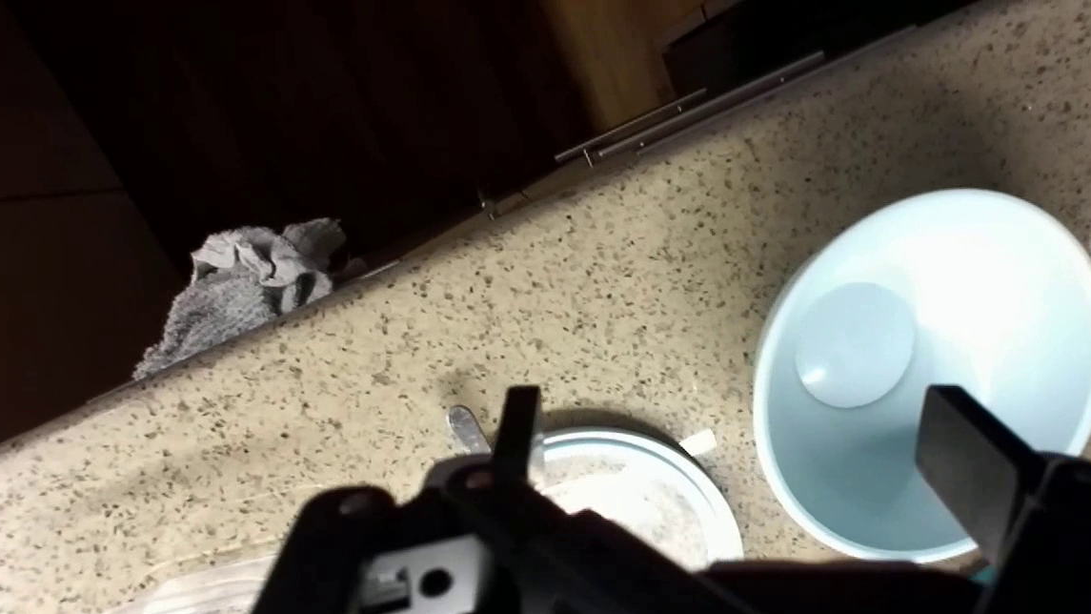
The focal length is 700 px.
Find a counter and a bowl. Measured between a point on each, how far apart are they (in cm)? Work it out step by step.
Counter: pixel (611, 315), depth ≈ 37.7 cm
Bowl: pixel (849, 467), depth ≈ 39.2 cm
Offset across the image ≈ 15.9 cm
Depth offset = 39.2 - 37.7 = 1.5 cm
Distance = √(offset across the image² + depth offset²) = √(15.9² + 1.5²) = 16.0 cm
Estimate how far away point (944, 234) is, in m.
0.35
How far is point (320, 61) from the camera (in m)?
1.10
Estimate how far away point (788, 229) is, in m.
0.38
